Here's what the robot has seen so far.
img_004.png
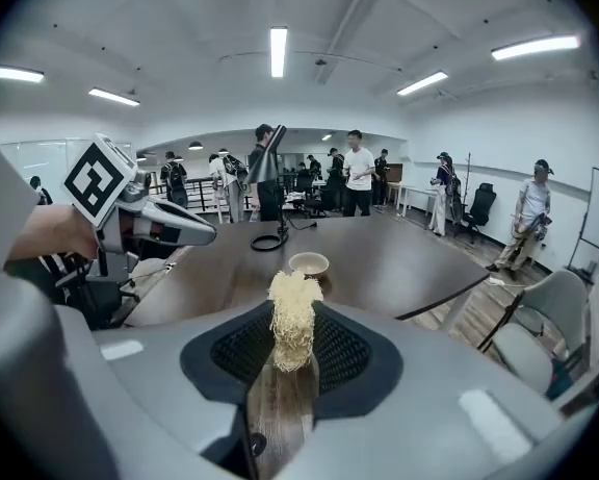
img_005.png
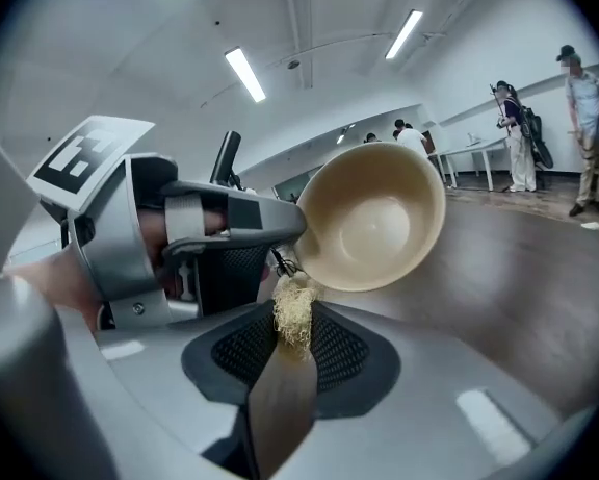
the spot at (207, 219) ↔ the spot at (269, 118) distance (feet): 13
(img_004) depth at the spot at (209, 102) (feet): 9
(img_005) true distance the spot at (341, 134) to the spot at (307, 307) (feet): 16
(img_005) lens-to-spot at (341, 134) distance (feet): 12
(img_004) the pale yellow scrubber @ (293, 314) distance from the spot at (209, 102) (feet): 15
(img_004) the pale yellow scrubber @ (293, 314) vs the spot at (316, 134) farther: spot at (316, 134)
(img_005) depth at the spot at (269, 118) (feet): 10
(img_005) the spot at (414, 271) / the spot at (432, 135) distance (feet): 16
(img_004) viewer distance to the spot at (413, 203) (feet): 13
